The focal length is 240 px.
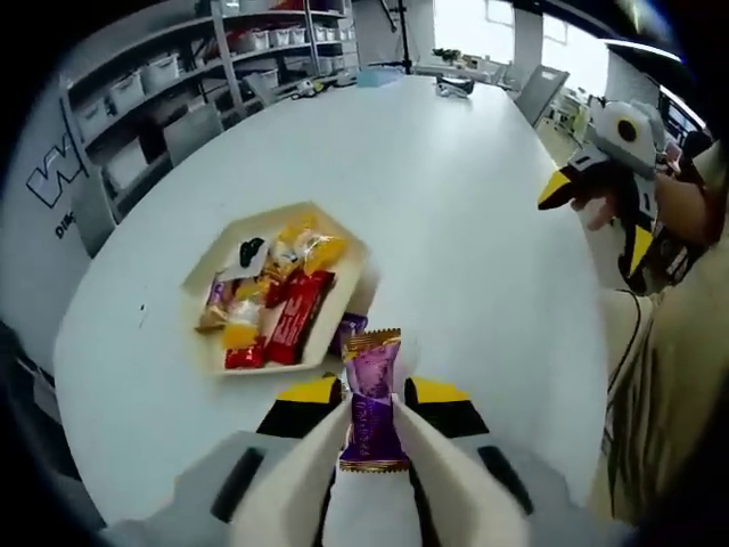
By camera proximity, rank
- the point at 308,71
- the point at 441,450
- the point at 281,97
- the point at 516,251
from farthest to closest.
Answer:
the point at 308,71 > the point at 281,97 > the point at 516,251 > the point at 441,450

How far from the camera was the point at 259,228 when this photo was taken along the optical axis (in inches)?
10.84

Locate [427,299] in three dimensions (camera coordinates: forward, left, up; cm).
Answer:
(21.7, -5.4, -2.4)

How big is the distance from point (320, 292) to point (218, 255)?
0.491 feet

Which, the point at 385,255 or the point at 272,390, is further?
the point at 385,255

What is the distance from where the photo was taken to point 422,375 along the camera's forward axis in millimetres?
175

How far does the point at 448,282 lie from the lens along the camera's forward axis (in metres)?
0.226

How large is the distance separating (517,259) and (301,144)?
0.492 metres

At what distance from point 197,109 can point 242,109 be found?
0.661m

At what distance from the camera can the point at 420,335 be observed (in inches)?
7.73

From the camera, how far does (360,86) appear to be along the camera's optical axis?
3.089 ft

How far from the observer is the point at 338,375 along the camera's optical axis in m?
0.182

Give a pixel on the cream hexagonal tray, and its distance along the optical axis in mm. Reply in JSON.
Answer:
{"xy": [351, 244], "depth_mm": 231}

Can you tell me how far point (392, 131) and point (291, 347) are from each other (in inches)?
19.36

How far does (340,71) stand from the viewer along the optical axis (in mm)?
960

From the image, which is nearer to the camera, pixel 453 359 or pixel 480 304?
pixel 453 359

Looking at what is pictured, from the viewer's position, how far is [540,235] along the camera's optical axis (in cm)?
25.1

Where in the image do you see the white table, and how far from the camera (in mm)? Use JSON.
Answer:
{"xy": [456, 205], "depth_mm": 294}

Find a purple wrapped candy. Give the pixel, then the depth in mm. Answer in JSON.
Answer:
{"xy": [374, 392], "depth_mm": 122}

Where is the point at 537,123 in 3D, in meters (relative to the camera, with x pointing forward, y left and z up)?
(0.539, -0.562, 0.501)
